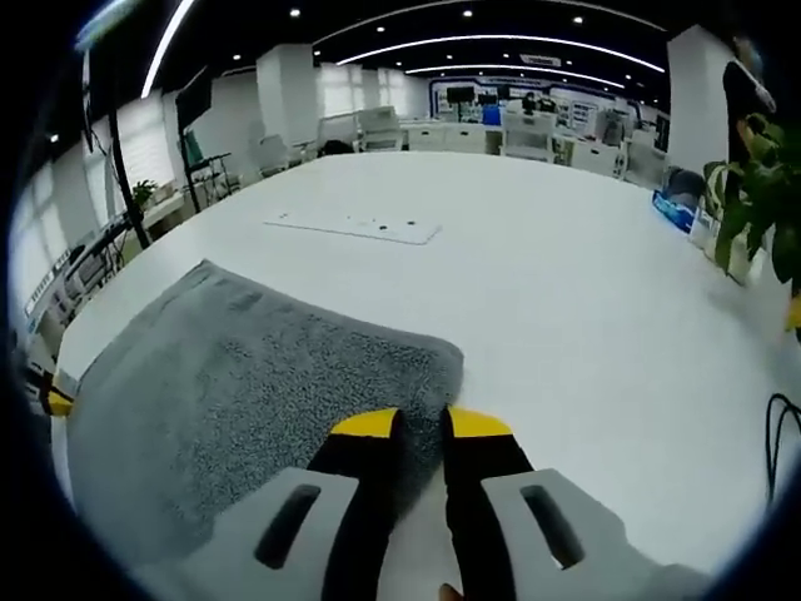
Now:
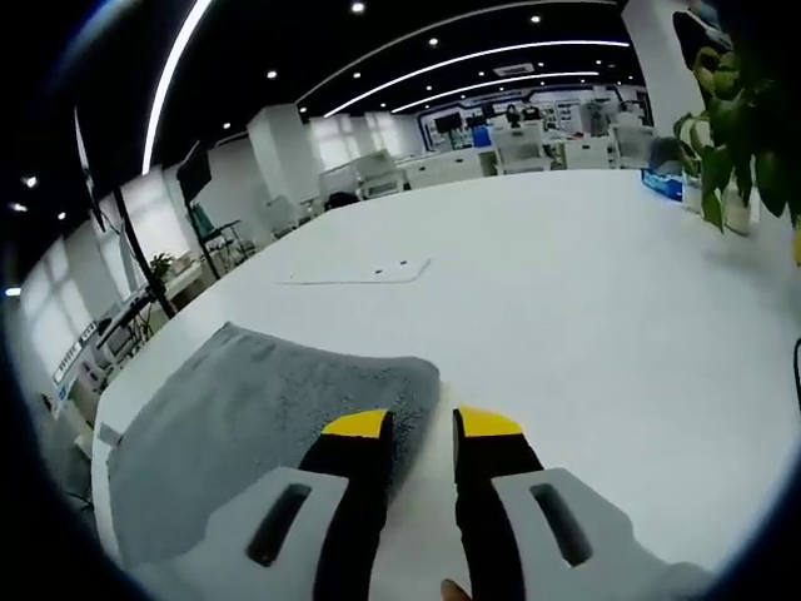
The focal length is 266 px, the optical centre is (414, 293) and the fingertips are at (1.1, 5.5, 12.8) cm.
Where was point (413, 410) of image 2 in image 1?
[428, 395]
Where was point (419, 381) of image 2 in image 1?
[436, 363]
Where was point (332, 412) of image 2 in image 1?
[332, 389]
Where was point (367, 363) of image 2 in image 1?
[373, 333]
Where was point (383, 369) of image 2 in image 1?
[392, 344]
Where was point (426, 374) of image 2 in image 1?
[443, 357]
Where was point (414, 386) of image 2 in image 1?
[430, 368]
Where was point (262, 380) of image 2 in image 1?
[244, 334]
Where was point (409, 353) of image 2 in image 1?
[423, 330]
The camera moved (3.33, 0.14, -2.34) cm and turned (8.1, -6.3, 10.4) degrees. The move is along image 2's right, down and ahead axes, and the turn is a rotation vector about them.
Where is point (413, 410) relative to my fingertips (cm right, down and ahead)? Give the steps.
Match in image 1: (428, 395)
Lens distortion: small
Without the rotation = (428, 395) rotated by (-8.1, 6.3, -10.4) degrees = (483, 435)
Shift in x = 483 − 413 = 70 px
Pixels from centre = 483 − 414 = 69 px
Depth = (focal length × move right − pixels from centre × move ahead) ÷ shift = (266 × 3.33 − 69 × (-2.34)) ÷ 70 = (885.78 − (-161.46)) ÷ 70 = 1047.24 ÷ 70 = 15.0 cm
Right of the camera ≈ 0.0 cm
Down from the camera ≈ 7.1 cm
Offset = (right, down, depth) − fingertips = (0.0, 7.1, 15.0) − (1.1, 5.5, 12.8) = (-1.1, 1.6, 2.2) cm
Would closing now pinch that exact spot? no
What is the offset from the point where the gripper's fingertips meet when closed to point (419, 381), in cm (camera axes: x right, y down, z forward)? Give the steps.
Match in image 1: (436, 363)
Lens distortion: small
Without the rotation = (436, 363) rotated by (-8.1, 6.3, -10.4) degrees = (484, 398)
Shift in x = 484 − 419 = 65 px
Pixels from centre = 484 − 414 = 70 px
Depth = (focal length × move right − pixels from centre × move ahead) ÷ shift = (266 × 3.33 − 70 × (-2.34)) ÷ 65 = (885.78 − (-163.8)) ÷ 65 = 1049.58 ÷ 65 = 16.1 cm
Right of the camera ≈ 0.4 cm
Down from the camera ≈ 5.6 cm
Offset = (right, down, depth) − fingertips = (0.4, 5.6, 16.1) − (1.1, 5.5, 12.8) = (-0.7, 0.1, 3.3) cm
Would closing now pinch that exact spot? no
